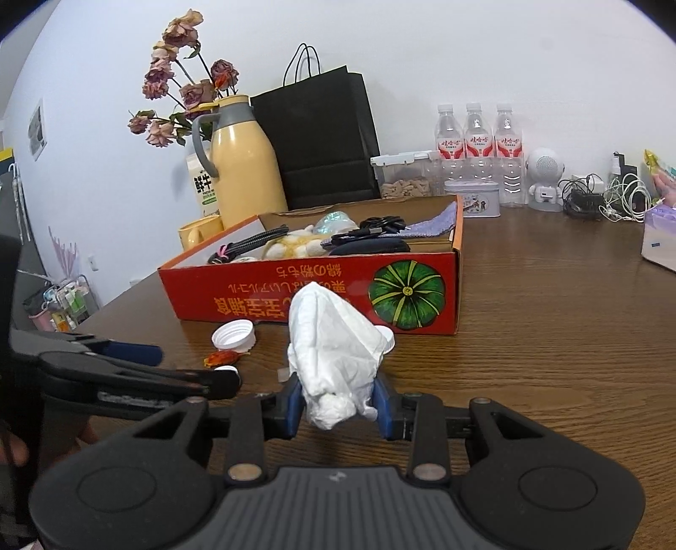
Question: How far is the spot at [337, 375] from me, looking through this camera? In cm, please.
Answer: About 12.1 cm from the camera.

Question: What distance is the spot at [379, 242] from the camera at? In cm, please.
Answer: 27.4 cm or so.

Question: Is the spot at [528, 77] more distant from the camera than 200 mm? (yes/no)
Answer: yes

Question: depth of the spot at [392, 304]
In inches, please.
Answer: The depth is 9.5 in.

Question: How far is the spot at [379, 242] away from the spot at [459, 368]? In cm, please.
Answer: approx 13.0 cm

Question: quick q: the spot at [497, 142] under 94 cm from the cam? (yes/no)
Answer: yes

